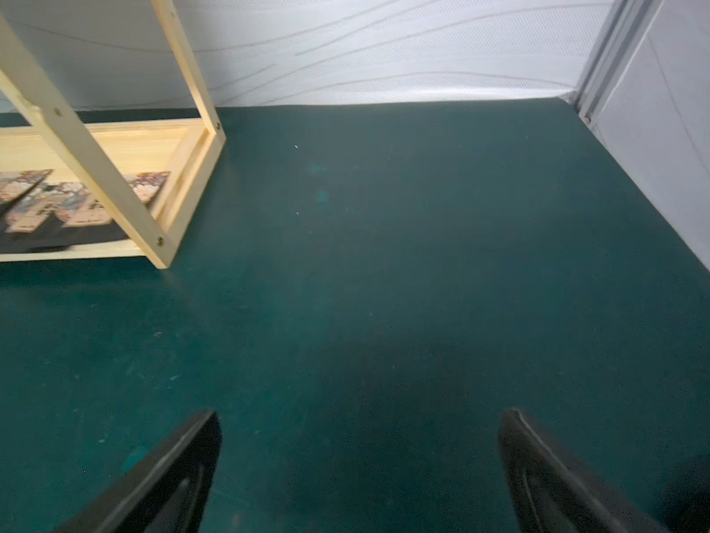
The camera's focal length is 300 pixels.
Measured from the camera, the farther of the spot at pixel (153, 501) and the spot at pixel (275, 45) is the spot at pixel (275, 45).
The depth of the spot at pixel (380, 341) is 20.6 centimetres.
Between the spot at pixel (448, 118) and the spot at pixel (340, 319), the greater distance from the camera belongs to the spot at pixel (448, 118).
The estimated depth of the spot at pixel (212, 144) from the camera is 32.6 centimetres.
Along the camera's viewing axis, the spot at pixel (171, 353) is 20.2 centimetres out.
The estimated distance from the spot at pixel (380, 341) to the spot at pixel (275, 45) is 37.1 centimetres.
